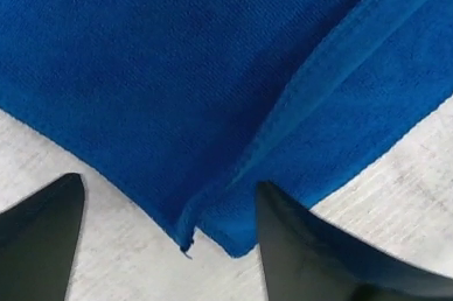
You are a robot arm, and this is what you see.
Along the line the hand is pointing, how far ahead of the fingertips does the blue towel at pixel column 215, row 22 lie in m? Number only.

0.046

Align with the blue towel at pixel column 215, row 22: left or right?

right

